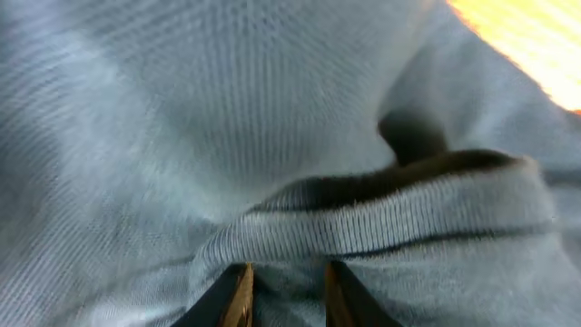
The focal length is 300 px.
sensor-to-point at x=517, y=50 distance (m) = 0.104
distance from camera to the point at x=546, y=26 (m) = 0.103
line length the point at x=550, y=19 to the point at x=552, y=63 (m) = 0.016
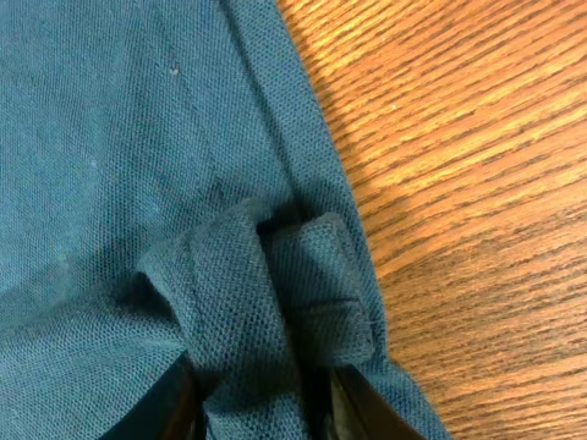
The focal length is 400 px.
sensor-to-point at x=467, y=163 distance (m) = 0.092
distance from camera to the point at x=349, y=296 (m) = 0.086
line length the point at x=247, y=257 to the point at x=435, y=295 (m) = 0.046
